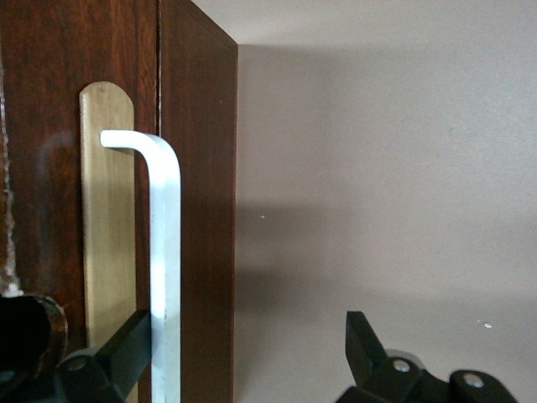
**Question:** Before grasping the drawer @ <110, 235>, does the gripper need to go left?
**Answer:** yep

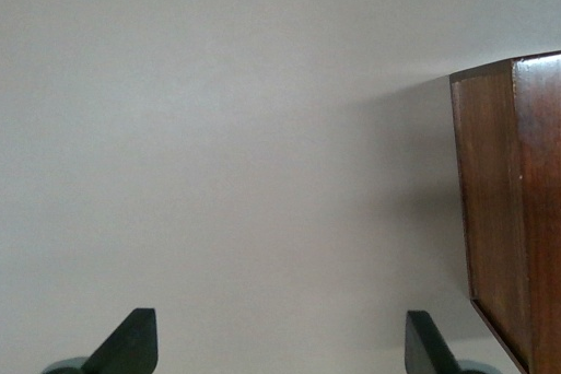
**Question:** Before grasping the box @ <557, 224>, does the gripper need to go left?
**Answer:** nope

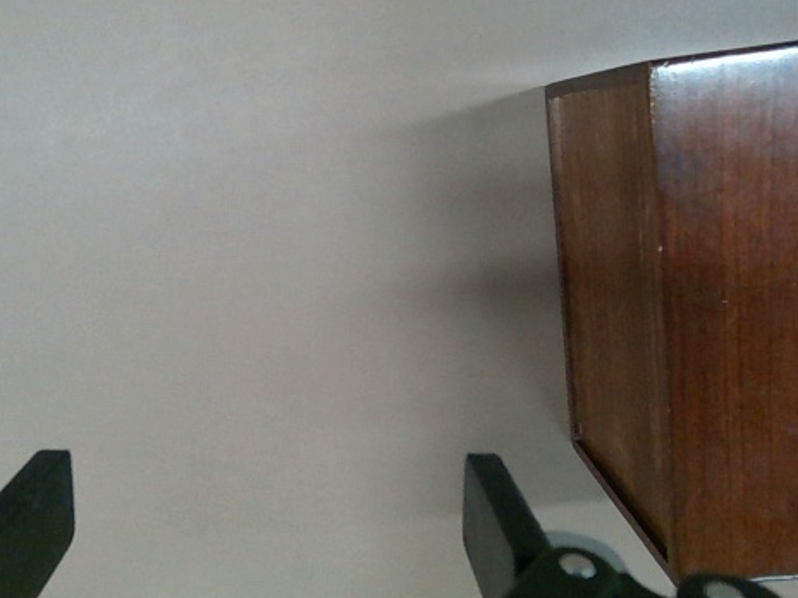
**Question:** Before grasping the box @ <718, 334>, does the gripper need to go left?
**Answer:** nope

